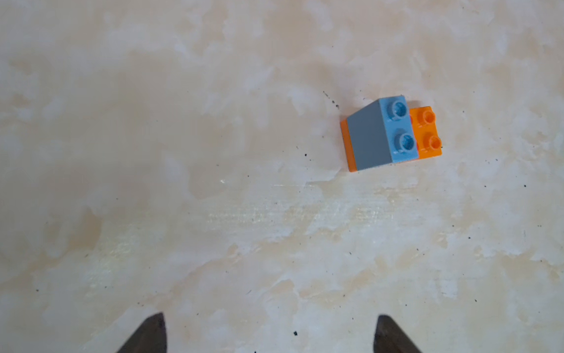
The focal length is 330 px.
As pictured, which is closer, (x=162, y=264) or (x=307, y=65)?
(x=162, y=264)

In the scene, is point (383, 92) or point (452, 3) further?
point (452, 3)

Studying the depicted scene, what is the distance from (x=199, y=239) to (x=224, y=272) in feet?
0.073

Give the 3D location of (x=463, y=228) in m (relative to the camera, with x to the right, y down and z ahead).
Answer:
(0.121, 0.032, 0.233)

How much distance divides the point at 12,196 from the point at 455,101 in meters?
0.280

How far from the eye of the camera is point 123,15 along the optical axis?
186 mm

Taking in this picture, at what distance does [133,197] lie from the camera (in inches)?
7.11

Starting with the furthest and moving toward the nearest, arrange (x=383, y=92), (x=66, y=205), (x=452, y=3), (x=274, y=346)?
(x=452, y=3), (x=383, y=92), (x=274, y=346), (x=66, y=205)

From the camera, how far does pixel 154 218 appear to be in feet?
0.599

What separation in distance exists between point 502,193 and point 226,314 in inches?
8.03

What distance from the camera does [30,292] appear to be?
16.5 centimetres

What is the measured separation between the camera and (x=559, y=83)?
26.9 cm

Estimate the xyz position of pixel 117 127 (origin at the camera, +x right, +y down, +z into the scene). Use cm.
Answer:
(-9.3, -2.6, 18.1)

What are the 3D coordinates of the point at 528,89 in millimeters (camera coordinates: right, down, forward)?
(190, -64, 260)

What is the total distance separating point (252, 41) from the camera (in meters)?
0.205

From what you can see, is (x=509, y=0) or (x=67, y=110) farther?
(x=509, y=0)

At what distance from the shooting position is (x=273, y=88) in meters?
0.207

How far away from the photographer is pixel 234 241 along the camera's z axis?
0.193 meters

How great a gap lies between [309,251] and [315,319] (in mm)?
36

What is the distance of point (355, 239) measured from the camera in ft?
0.697

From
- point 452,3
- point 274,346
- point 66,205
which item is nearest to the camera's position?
point 66,205

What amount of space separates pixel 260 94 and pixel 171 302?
0.398 ft

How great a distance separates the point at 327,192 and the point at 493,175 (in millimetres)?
128
